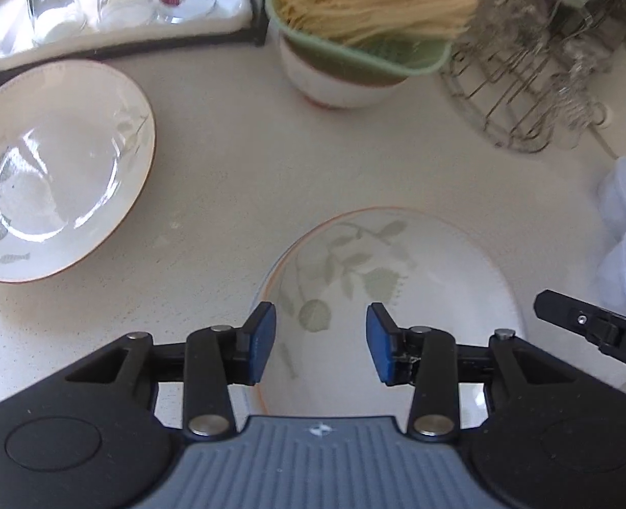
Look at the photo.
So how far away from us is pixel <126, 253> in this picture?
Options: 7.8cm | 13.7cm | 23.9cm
23.9cm
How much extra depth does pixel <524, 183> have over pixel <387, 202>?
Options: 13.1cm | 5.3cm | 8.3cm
5.3cm
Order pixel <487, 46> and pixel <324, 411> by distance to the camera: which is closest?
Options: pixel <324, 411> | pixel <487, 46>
pixel <324, 411>
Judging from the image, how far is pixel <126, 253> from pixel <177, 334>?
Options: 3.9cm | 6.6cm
6.6cm
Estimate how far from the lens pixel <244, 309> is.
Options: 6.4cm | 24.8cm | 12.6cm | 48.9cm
24.8cm
